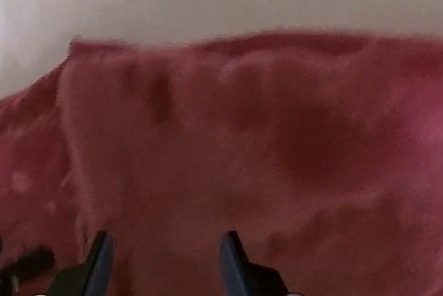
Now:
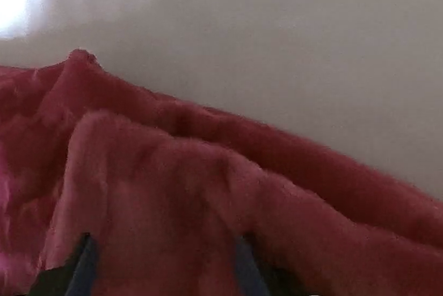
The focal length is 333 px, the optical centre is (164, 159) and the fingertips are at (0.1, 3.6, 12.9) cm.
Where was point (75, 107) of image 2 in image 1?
[87, 82]
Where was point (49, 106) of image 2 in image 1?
[62, 96]
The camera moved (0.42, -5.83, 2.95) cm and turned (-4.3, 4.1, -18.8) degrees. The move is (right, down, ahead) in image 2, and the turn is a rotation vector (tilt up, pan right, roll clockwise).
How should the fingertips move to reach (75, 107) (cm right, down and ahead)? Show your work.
Match in image 1: (87, 82)
Lens distortion: small
Corrected for the turn = (87, 82) rotated by (4.3, -4.1, 18.8) degrees = (94, 28)
Shift in y = 28 − 107 = -79 px
Pixels from centre = 28 − 159 = -131 px
Depth = (focal length × move down − pixels from centre × move ahead) ÷ shift = (333 × (-5.83) − (-131) × 2.95) ÷ (-79) = (-1941.39 − (-386.45)) ÷ (-79) = -1554.94 ÷ (-79) = 19.7 cm
Right of the camera ≈ -5.4 cm
Down from the camera ≈ -3.1 cm
From the fingertips = (right, down, depth) − fingertips = (-5.4, -3.1, 19.7) − (0.1, 3.6, 12.9) = (-5.5, -6.7, 6.8) cm
If I closed now, would that point be between the fingertips? no
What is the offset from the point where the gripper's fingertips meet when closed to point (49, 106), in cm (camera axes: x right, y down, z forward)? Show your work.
Match in image 1: (62, 96)
Lens distortion: small
Corrected for the turn = (62, 96) rotated by (4.3, -4.1, 18.8) degrees = (65, 33)
Shift in y = 33 − 106 = -73 px
Pixels from centre = 33 − 159 = -126 px
Depth = (focal length × move down − pixels from centre × move ahead) ÷ shift = (333 × (-5.83) − (-126) × 2.95) ÷ (-73) = (-1941.39 − (-371.7)) ÷ (-73) = -1569.69 ÷ (-73) = 21.5 cm
Right of the camera ≈ -7.9 cm
Down from the camera ≈ -3.6 cm
From the fingertips = (right, down, depth) − fingertips = (-7.9, -3.6, 21.5) − (0.1, 3.6, 12.9) = (-8.0, -7.2, 8.6) cm
If I closed now, would that point be between the fingertips? no
